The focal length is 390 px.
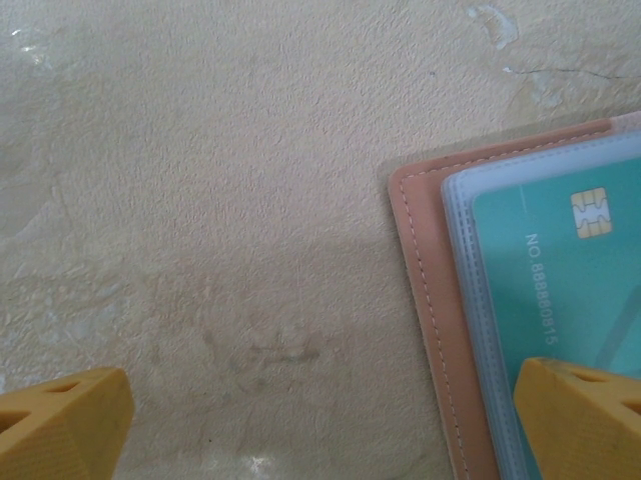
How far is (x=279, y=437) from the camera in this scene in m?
0.104

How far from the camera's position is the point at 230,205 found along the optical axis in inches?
4.17

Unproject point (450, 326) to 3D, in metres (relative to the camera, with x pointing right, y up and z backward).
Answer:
(0.035, -0.024, -0.103)

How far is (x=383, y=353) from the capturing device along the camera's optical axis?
0.104 m

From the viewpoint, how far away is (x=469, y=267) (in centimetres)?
9.6

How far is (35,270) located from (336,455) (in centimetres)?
9.6

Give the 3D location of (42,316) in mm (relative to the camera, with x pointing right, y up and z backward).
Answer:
(-75, -22, -105)

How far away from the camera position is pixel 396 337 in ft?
0.343

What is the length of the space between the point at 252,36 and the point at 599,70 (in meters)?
0.096

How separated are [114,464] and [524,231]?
0.110 metres

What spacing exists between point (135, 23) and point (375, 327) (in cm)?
10.7

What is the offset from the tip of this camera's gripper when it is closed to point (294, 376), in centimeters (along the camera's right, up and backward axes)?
(-0.7, -0.3, -1.1)

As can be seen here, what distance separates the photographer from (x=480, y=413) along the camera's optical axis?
0.102 metres

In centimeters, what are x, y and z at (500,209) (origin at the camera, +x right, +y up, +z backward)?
(4.5, 0.7, -9.5)

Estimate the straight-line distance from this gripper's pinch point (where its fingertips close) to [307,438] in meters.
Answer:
0.022

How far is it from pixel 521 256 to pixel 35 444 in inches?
4.15

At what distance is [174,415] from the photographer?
0.104m

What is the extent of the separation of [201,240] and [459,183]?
0.069 metres

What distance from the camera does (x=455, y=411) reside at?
10.3 cm

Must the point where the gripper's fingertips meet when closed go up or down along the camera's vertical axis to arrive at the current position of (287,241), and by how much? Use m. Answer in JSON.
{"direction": "up", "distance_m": 0.033}

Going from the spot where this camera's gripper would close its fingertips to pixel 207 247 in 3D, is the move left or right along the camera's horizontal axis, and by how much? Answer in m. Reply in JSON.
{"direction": "left", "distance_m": 0.030}

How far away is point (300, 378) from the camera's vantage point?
10.4 cm
